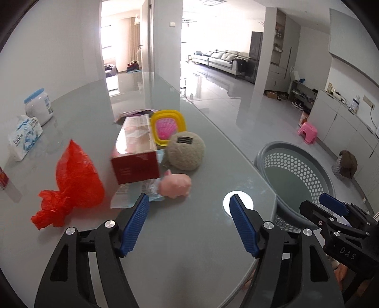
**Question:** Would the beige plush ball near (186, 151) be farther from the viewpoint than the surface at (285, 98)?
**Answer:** No

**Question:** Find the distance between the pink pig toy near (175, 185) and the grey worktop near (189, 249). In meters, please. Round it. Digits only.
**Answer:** 0.09

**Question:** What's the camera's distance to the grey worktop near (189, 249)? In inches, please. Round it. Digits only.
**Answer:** 6

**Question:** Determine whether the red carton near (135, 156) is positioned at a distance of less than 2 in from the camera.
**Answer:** No

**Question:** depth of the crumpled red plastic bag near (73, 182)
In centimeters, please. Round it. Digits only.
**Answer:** 15

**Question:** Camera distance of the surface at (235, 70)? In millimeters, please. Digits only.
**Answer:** 3687

